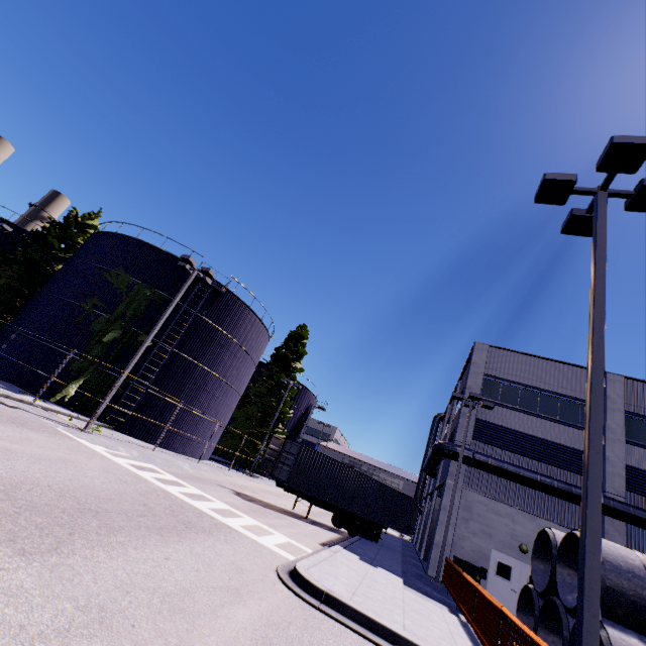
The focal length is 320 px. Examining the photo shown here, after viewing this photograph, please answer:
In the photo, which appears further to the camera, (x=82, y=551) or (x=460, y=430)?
(x=460, y=430)

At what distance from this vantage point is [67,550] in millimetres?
4891

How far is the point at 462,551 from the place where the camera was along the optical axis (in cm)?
1823

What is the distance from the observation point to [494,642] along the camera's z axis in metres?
7.91

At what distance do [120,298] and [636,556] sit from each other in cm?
2711

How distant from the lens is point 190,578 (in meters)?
5.72

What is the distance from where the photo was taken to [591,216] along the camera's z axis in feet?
25.1

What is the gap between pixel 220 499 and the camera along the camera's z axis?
1421 cm

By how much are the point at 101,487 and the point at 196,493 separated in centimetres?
534

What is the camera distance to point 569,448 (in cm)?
1967

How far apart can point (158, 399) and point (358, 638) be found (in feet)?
64.4

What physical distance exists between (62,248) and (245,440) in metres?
25.2

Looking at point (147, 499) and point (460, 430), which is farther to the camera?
point (460, 430)

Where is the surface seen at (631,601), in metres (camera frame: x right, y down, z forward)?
(7.18, 6.47, 7.52)

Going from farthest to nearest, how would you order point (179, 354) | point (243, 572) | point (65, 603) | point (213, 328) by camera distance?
point (213, 328) > point (179, 354) > point (243, 572) > point (65, 603)

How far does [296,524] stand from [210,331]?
14.6m

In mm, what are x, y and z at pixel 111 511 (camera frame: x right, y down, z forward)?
(-4734, 4214, 7230)

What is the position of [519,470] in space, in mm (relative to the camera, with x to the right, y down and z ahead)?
(11178, 8419, 18391)

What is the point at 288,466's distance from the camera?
61.9 feet

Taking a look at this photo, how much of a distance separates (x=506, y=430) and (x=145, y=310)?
25.4 metres

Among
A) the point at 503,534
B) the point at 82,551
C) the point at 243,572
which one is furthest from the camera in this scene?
the point at 503,534

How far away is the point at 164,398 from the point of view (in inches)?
873
